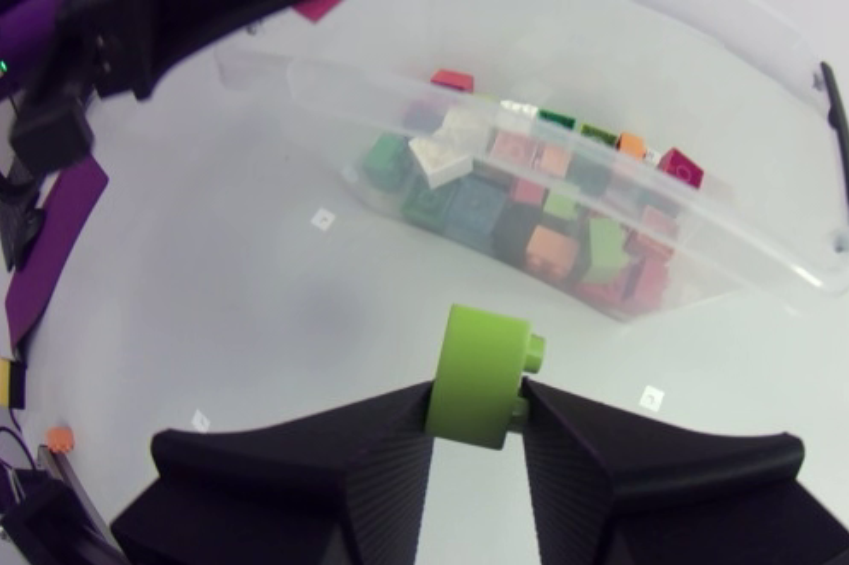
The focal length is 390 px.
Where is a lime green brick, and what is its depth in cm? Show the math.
Position in the image: (472, 369)
Edges: (437, 368), (519, 387)
Apparent size = sqrt((519 - 437)^2 + (387 - 368)^2) = 84 px
True size ≈ 1.8 cm
Depth = focal length * true size / apparent size = 390 * 1.8 / 84 = 8.4 cm
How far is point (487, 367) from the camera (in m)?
0.08
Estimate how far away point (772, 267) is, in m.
0.09
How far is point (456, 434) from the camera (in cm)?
8.3
